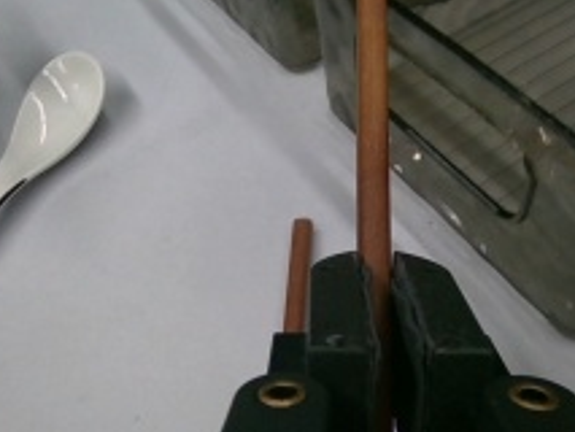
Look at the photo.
Q1. Can you tell me which is farther away, the spoon @ <17, 160> or the brown chopstick @ <371, 95>?
(a) the brown chopstick
(b) the spoon
A1. (b)

Q2. Not the pixel distance, the real one: how far is the spot at pixel <265, 346> from the spoon @ <17, 160>?
(a) 14.6cm
(b) 137.6cm
(c) 30.8cm
(d) 65.1cm
A2. (a)

Q3. how far away is the spot at pixel <12, 338> from the brown chopstick @ <371, 95>
(a) 17.5cm
(b) 27.4cm
(c) 43.1cm
(d) 67.6cm
A3. (a)

Q4. How far away does the spot at pixel <101, 49> sit from the point where this was shot?
(a) 32.5cm
(b) 50.1cm
A4. (a)

Q5. Quick one: the spot at pixel <411, 263> nearer the lens than the spot at pixel <265, 346>?
(a) Yes
(b) No
A5. (a)

Q6. Determine the additional camera distance of the spot at pixel <300, 139> over the spot at pixel <452, 93>.
(a) 8.5cm
(b) 17.1cm
(c) 68.7cm
(d) 34.3cm
A6. (a)

Q7. In this picture, how far from the camera is the spot at pixel <12, 338>?
(a) 2.1cm
(b) 10.1cm
(c) 22.1cm
(d) 4.6cm
A7. (c)

